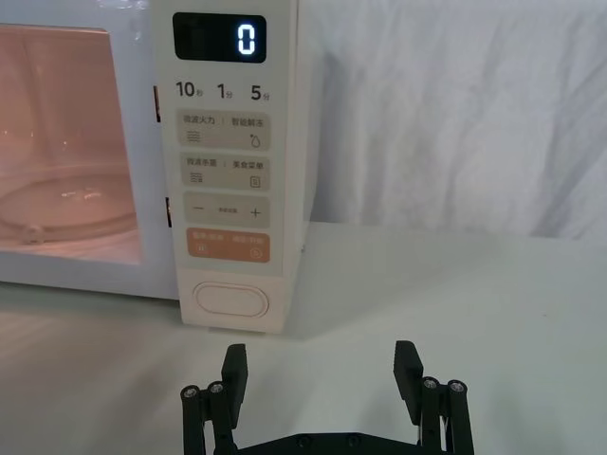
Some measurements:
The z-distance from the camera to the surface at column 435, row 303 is 36.1 cm.
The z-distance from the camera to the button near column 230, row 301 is 28.0 cm.
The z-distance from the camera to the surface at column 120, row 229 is 36.4 cm.
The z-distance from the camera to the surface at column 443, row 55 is 49.6 cm.
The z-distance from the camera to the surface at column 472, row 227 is 59.0 cm.
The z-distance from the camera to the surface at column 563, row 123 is 51.1 cm.
